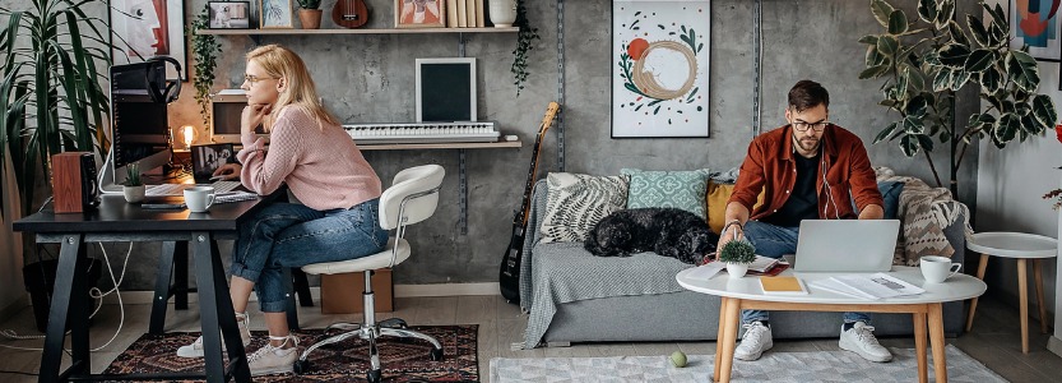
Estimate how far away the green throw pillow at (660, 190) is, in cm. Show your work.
Opposite edges: (621, 173), (710, 173)
Physical span across the view ≈ 39.9 cm
Span in pixels = 710 - 621 = 89 px
Focal length ≈ 1150 px
Distance from the camera = focal length · physical span / span in pixels = 1150 · 39.9 / 89 = 515.6 cm
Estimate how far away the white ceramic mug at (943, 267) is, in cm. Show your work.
Opposite edges: (918, 266), (962, 266)
Physical span across the view ≈ 13.4 cm
Span in pixels = 962 - 918 = 44 px
Distance from the camera = focal length · physical span / span in pixels = 1150 · 13.4 / 44 = 350.2 cm
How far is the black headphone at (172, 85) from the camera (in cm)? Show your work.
Opposite edges: (156, 54), (175, 100)
Physical span across the view ≈ 19.2 cm
Span in pixels = √((175 - 156)² + (100 - 54)²) = 50 px
Distance from the camera = focal length · physical span / span in pixels = 1150 · 19.2 / 50 = 441.6 cm
